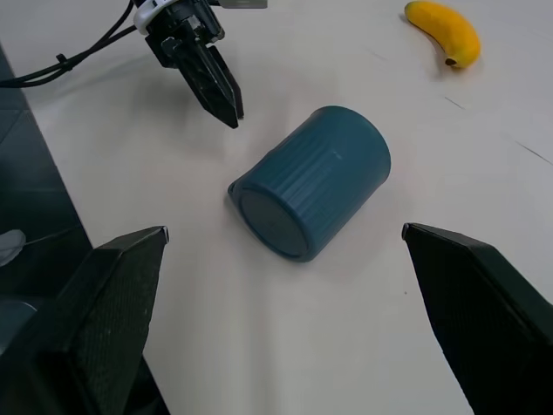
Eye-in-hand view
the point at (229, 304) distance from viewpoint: 9 in.
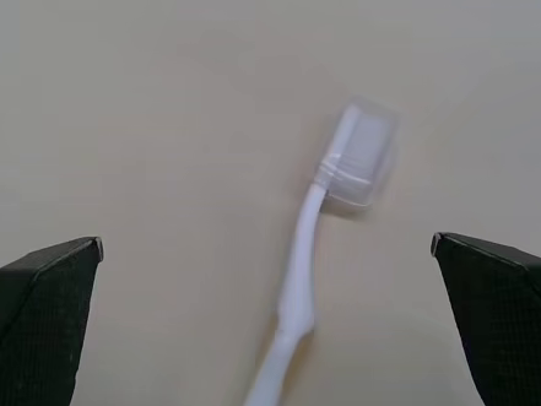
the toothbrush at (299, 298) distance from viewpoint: 5 in.
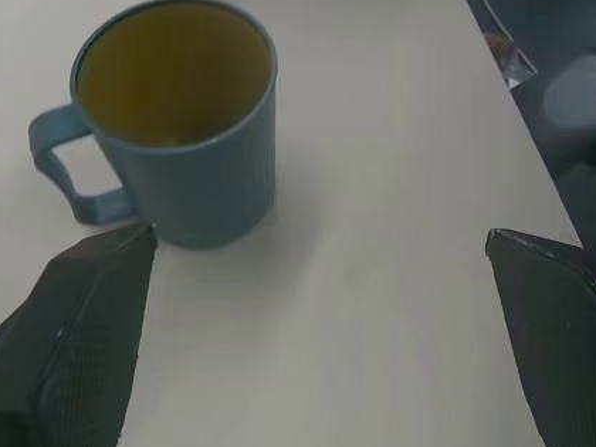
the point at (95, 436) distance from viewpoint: 3 in.
